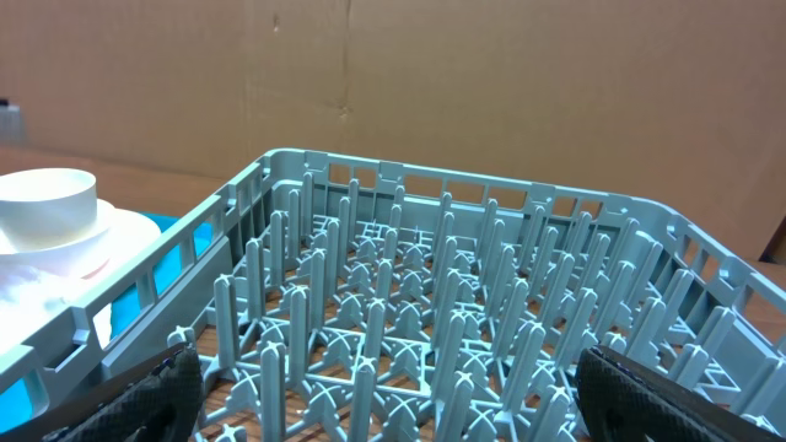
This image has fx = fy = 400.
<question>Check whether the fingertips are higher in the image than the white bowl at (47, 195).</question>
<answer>No.</answer>
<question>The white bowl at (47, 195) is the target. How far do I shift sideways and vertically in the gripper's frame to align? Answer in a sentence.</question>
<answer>Move 298 millimetres to the left and 52 millimetres down.</answer>
